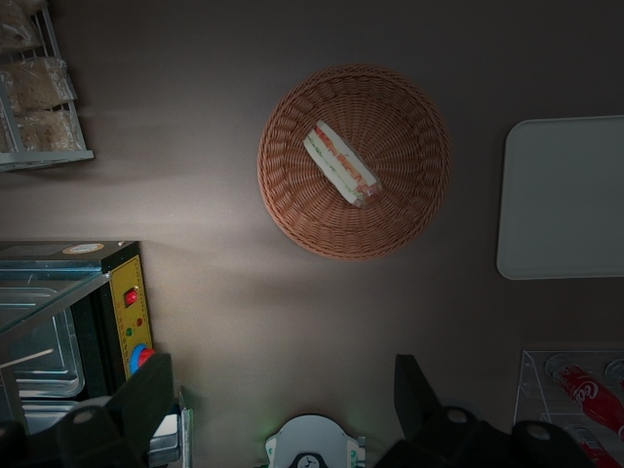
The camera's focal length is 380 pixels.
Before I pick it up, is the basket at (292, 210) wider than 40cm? no
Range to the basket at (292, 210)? The basket at (292, 210) sits about 62.5cm away.
